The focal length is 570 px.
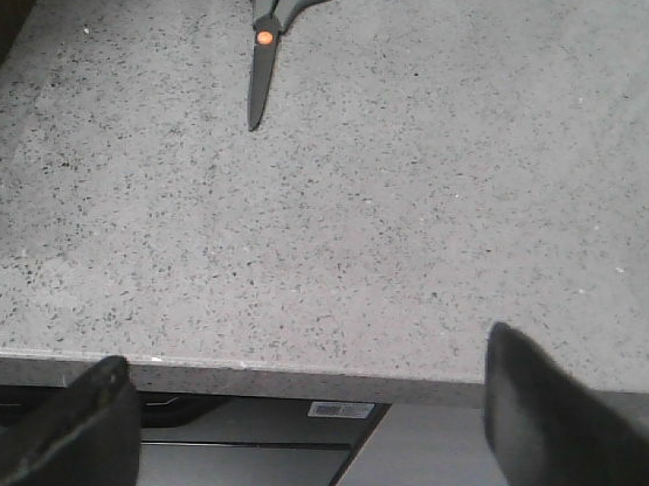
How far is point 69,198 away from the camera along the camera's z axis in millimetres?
304

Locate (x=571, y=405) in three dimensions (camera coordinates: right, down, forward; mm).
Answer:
(37, 25, 89)

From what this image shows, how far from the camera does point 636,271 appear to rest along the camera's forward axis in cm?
32.6

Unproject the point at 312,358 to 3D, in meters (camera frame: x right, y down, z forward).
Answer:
(-0.006, 0.054, 0.273)

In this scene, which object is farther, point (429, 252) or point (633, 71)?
point (633, 71)

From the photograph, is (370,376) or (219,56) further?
(219,56)

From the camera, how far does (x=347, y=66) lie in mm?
393

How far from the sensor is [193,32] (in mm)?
392

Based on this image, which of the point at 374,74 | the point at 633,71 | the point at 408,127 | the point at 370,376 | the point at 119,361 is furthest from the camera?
the point at 633,71

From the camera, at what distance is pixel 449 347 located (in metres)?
0.285

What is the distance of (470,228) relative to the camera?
328mm

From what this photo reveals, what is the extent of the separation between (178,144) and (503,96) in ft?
0.718

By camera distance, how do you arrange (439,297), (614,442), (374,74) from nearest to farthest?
(614,442), (439,297), (374,74)

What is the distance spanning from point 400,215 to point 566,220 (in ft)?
0.322

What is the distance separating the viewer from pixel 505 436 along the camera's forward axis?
0.356 ft

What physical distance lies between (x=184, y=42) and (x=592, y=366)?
1.027ft

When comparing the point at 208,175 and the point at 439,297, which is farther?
the point at 208,175

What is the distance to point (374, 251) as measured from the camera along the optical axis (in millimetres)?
311

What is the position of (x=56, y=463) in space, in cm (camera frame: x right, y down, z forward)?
(-3.8, 3.1, 8.1)

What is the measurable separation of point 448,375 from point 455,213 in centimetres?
9.8

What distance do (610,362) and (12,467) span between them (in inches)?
11.27

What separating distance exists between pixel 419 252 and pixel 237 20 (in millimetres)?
218

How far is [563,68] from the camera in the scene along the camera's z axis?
0.419 metres
